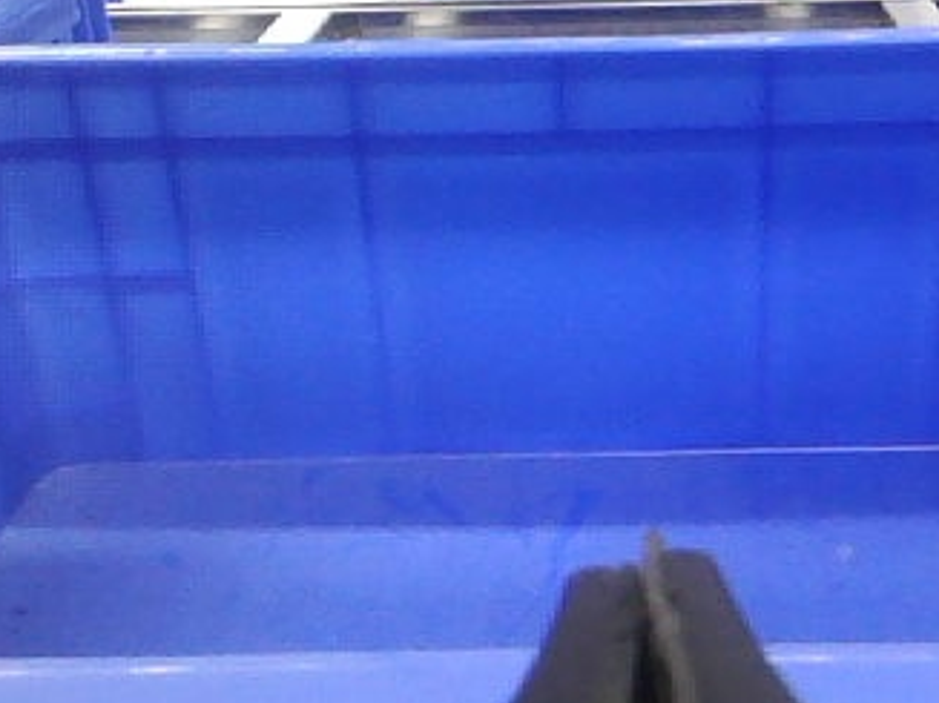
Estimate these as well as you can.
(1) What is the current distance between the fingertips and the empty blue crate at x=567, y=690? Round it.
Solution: About 1 in from the empty blue crate at x=567, y=690.
